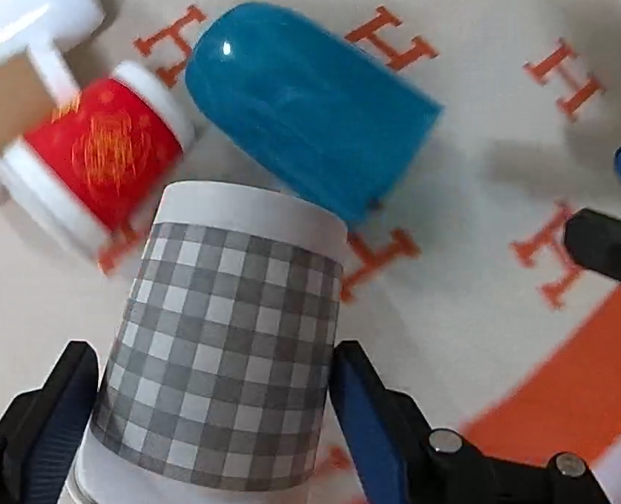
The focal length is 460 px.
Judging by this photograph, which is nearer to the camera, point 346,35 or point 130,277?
point 130,277

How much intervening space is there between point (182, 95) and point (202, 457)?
202 mm

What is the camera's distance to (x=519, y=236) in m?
0.22

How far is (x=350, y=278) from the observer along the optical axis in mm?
221

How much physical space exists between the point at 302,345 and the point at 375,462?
0.103 ft

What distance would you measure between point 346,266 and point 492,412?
0.11 meters

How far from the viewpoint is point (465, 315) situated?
218mm

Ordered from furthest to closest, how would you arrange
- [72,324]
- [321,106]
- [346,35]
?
[346,35] → [72,324] → [321,106]

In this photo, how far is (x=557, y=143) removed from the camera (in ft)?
0.76

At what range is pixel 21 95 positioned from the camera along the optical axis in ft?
0.58

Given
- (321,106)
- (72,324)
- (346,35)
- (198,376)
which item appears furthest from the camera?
(346,35)

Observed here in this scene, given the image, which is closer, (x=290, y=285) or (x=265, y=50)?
(x=290, y=285)

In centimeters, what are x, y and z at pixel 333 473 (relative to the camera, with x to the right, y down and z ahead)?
(1.6, 10.8, 20.6)

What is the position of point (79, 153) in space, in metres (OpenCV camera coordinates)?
(-0.093, -0.041, 0.166)

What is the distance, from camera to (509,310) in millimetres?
219

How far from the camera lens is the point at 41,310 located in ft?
0.71

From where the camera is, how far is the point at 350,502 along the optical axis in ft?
0.67

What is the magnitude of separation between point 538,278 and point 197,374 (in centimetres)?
19.5

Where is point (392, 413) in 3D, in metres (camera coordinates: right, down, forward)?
(0.019, 0.034, 0.093)

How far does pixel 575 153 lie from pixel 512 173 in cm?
4.9

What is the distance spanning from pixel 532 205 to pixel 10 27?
0.983 feet

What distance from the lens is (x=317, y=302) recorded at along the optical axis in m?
0.11
